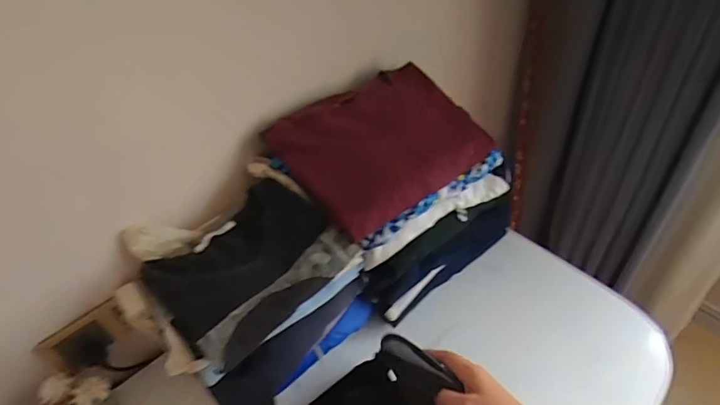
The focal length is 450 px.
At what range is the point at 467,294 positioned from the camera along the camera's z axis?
0.768 meters

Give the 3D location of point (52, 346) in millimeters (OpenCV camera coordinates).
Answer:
(-400, 188, 584)

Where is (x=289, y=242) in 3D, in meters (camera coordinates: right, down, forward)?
(-0.091, 0.051, 0.578)

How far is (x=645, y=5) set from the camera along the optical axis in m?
0.724

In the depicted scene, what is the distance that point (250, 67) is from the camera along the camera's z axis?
0.570 m

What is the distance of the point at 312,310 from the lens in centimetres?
58.9

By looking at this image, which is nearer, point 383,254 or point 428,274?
point 383,254

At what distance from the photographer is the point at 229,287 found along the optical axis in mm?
547

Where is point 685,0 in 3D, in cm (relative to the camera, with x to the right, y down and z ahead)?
(48.7, -30.2, 67.2)

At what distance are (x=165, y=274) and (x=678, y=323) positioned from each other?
3.809 ft

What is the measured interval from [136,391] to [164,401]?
0.044 meters

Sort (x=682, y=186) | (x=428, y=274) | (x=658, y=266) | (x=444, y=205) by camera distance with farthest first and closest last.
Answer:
(x=658, y=266)
(x=682, y=186)
(x=428, y=274)
(x=444, y=205)

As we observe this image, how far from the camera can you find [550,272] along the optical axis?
30.15 inches

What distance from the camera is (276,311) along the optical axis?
52.5 centimetres

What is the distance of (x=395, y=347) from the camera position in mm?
505

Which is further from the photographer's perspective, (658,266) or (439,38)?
(658,266)

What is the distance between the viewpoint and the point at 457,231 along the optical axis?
686 millimetres

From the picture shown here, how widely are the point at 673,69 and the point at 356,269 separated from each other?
0.609 metres

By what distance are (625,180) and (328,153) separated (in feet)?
2.128

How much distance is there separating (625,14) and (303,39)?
0.582 metres

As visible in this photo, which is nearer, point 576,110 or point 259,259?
point 259,259

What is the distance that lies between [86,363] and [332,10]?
22.45 inches

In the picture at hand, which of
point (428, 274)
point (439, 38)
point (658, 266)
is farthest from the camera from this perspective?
point (658, 266)
